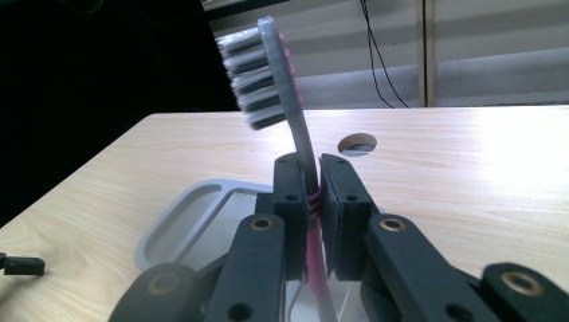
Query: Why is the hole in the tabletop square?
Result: The hole in the tabletop is not square; it is round.
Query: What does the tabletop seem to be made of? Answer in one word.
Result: Wood
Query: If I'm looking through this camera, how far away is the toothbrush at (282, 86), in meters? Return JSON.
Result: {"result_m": 0.083}
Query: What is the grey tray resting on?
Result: The grey tray is on the pale table.
